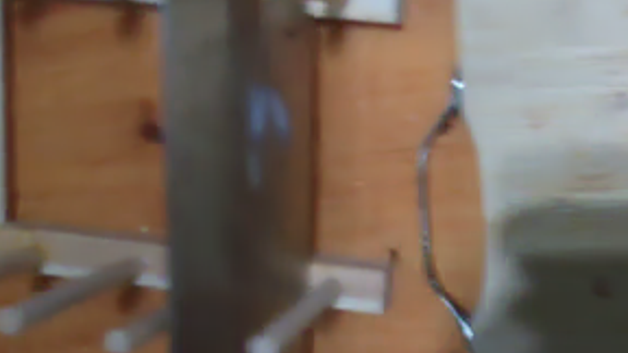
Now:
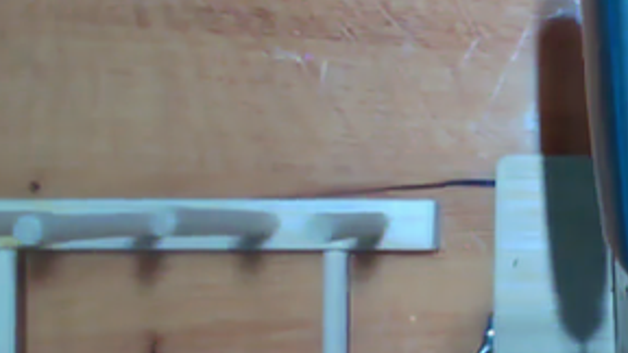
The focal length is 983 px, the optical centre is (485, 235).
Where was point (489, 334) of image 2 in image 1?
[457, 86]
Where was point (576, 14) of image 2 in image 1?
out of view
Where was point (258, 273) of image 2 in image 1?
hidden
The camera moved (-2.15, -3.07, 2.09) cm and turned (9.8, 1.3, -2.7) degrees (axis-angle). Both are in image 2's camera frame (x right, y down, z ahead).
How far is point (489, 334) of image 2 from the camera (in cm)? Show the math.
Same point in image 1: (457, 86)
Lens distortion: small
With the camera's turn undone = (457, 86) rotated by (-9.8, -1.3, 2.7) degrees = (438, 253)
Disparity in y = 253 - 334 = -81 px
Pixels from centre = 253 - 235 = 18 px
Depth = (focal length * move down - pixels from centre * move ahead) / disparity = (983 * (-3.07) - 18 * 2.09) / (-81) = (-3017.81 - 37.62) / (-81) = -3055.43 / (-81) = 37.7 cm
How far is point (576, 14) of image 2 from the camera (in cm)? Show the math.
Same point in image 1: out of view, so can't triangulate
Estimated depth ≈ 38.7 cm
